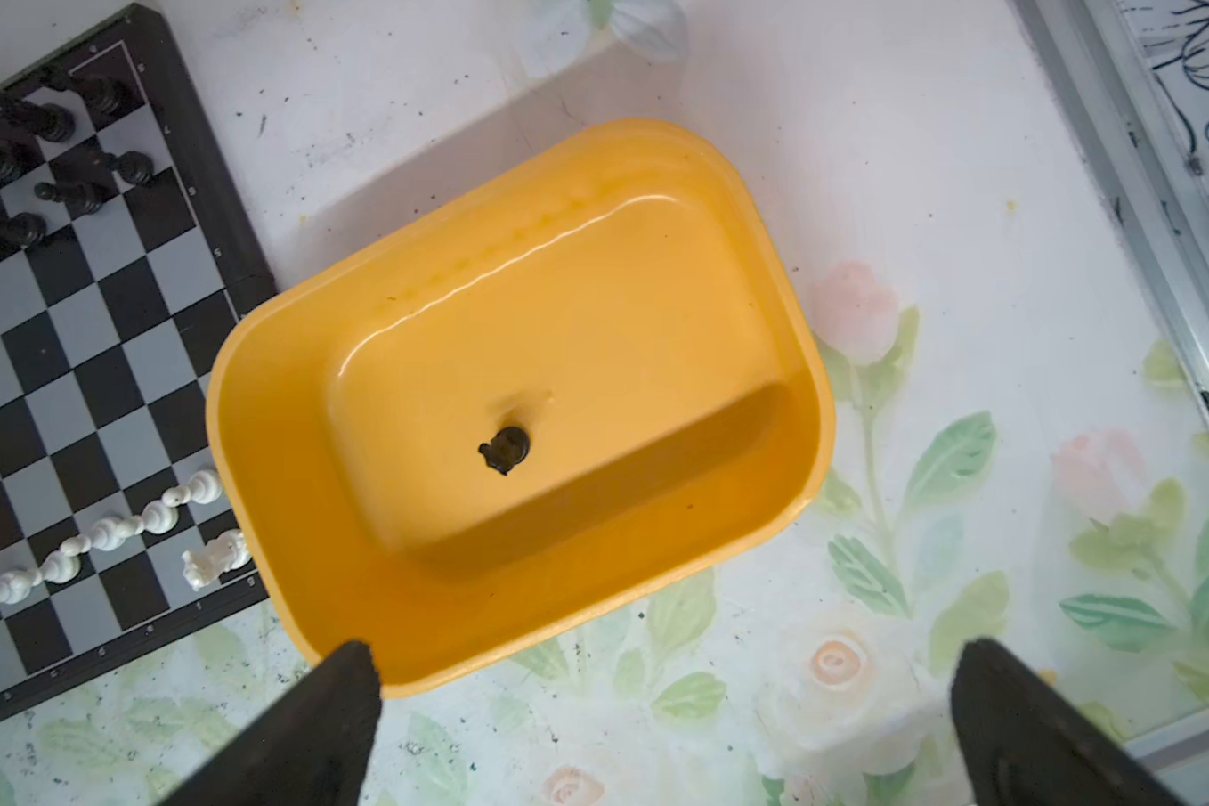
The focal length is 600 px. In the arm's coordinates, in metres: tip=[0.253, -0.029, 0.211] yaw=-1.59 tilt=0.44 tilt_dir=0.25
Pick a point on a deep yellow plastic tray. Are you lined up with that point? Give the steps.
Deep yellow plastic tray: pixel (585, 310)
Spot straight below the gripper: (711, 421)
Gap right in the picture ≈ -0.062 m
Gap up in the picture ≈ 0.050 m
Picture right, in the arm's axes = (cos(yaw), sin(yaw)) = (cos(-1.59), sin(-1.59)) = (-0.019, -1.000)
Picture up, in the arm's axes = (-sin(yaw), cos(yaw)) = (1.000, -0.019)
Move = gap right × picture right + gap up × picture up = -0.062 × (-0.019, -1.000) + 0.050 × (1.000, -0.019) = (0.051, 0.061) m
Target = tip + move = (0.253, -0.029) + (0.051, 0.061) = (0.304, 0.032) m
Distance to move = √(0.051² + 0.061²) = 0.080 m
Lined up (within 0.02 m)? 0.080 ≥ 0.02, so no
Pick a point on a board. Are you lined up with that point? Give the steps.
Board: pixel (15, 406)
Spot straight below the gripper: (711, 421)
Gap right in the picture ≈ -0.366 m
Gap up in the picture ≈ 0.003 m
Picture right, in the arm's axes = (cos(yaw), sin(yaw)) = (cos(-1.59), sin(-1.59)) = (-0.019, -1.000)
Picture up, in the arm's axes = (-sin(yaw), cos(yaw)) = (1.000, -0.019)
Move = gap right × picture right + gap up × picture up = -0.366 × (-0.019, -1.000) + 0.003 × (1.000, -0.019) = (0.010, 0.366) m
Target = tip + move = (0.253, -0.029) + (0.010, 0.366) = (0.263, 0.337) m
Distance to move = √(0.010² + 0.366²) = 0.366 m
Lined up (within 0.02 m)? 0.366 ≥ 0.02, so no
